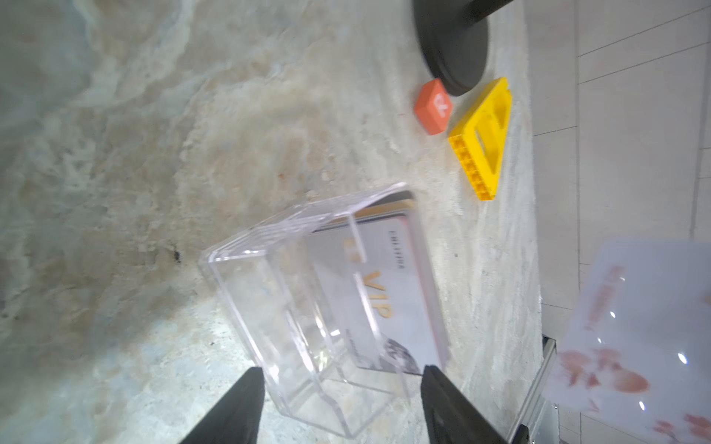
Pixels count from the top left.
<question>Compared with the left side of the image, does the right side show less or more of the yellow block near column 477, row 136?</question>
<answer>More.</answer>
<question>Would the horizontal pixel coordinate of the centre be smaller than that of the yellow block near column 477, row 136?</question>
<answer>Yes.</answer>
<question>Seen from the camera, would moving leftward make the gripper's sideways miss of the orange block near column 433, row 105 worse?</question>
<answer>Yes.</answer>
